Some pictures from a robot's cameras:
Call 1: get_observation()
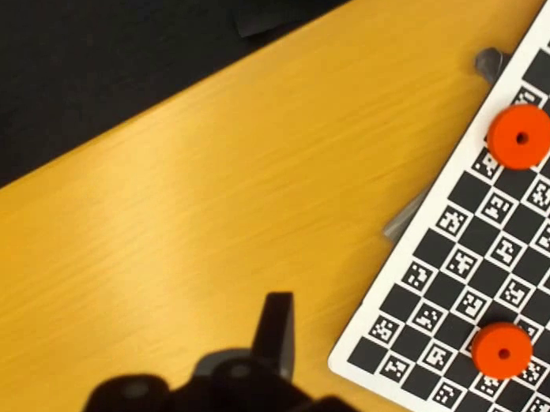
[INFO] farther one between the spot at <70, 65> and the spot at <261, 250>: the spot at <70, 65>
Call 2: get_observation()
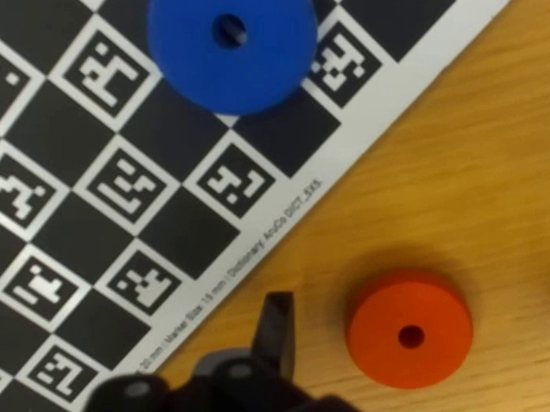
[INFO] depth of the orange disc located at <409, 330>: 16.6 centimetres
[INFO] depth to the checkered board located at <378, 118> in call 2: 14.7 centimetres
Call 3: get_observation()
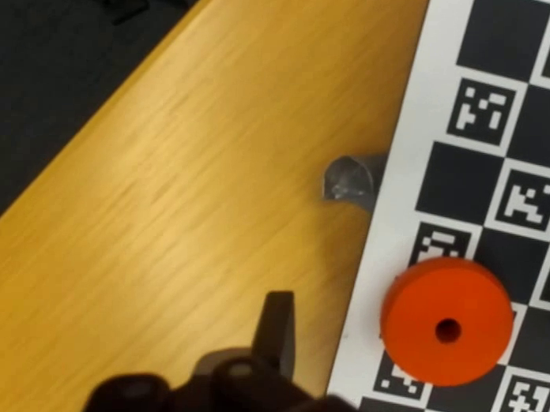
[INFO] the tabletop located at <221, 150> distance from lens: 18.6 centimetres
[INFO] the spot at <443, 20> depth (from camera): 14.7 centimetres
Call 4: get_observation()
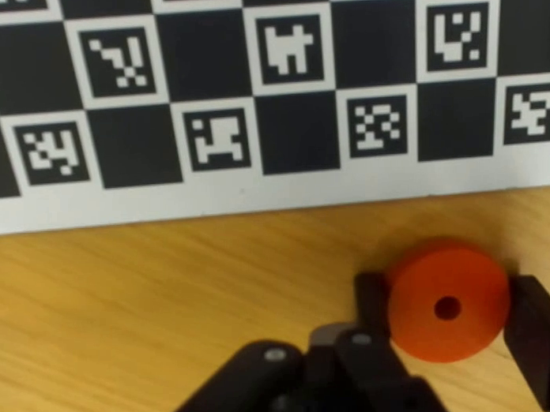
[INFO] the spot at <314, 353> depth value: 12.8 centimetres
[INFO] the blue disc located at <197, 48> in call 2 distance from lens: 13.4 centimetres
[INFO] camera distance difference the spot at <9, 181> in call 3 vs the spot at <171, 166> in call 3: 119.4 centimetres
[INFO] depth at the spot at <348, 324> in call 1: 35.6 centimetres
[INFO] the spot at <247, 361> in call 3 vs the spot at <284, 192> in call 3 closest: the spot at <247, 361> in call 3
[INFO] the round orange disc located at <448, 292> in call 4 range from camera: 15.5 centimetres
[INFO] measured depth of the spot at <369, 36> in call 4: 13.8 centimetres
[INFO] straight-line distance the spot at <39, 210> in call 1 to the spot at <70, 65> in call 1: 117.7 centimetres
